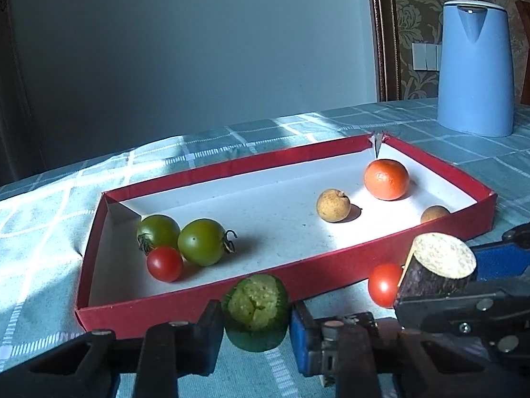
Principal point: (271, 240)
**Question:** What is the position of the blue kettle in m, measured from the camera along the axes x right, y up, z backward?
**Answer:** 0.354, 0.249, -0.460

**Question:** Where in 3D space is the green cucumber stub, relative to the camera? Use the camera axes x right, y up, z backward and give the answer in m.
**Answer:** -0.001, -0.040, -0.143

